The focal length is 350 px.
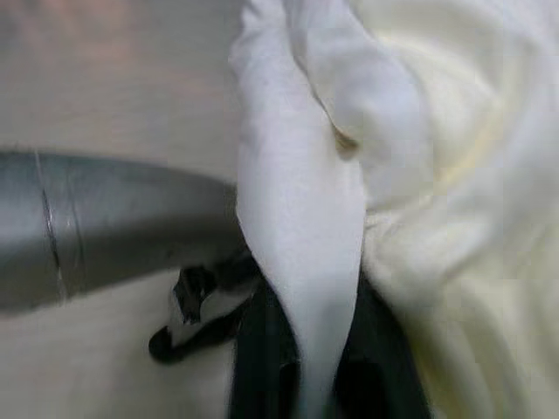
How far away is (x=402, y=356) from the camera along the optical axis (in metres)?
0.064

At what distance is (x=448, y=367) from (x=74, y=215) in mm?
184

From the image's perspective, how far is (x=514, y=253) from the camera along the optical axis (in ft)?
0.243

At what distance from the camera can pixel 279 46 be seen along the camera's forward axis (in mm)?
110

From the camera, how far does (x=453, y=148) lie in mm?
77

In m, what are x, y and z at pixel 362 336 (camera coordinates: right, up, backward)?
(0.015, -0.024, -0.065)

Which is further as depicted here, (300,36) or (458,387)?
(300,36)

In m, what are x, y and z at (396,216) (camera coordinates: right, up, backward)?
(0.025, -0.002, -0.078)

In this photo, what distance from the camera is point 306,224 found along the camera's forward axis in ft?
0.245

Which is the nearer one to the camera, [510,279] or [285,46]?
[510,279]

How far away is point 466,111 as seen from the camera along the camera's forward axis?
80 millimetres

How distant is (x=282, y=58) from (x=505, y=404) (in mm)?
102

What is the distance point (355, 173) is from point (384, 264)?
0.87 inches

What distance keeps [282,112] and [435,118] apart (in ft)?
0.128

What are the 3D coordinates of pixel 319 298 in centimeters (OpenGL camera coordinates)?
(0.8, -1.8, -6.8)

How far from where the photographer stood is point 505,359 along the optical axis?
0.224ft

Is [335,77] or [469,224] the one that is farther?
[335,77]

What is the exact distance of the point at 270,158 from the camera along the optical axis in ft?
0.287

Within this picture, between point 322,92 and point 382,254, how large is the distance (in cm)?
4.8

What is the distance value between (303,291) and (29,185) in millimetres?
173

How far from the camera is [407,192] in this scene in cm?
7.6
